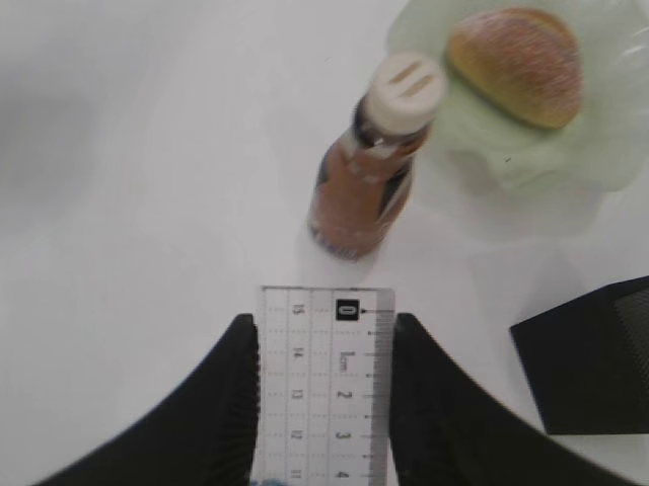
Question: How far does the camera sit from the ruler at (326,338) (centimeters)? Number only.
Answer: 10.9

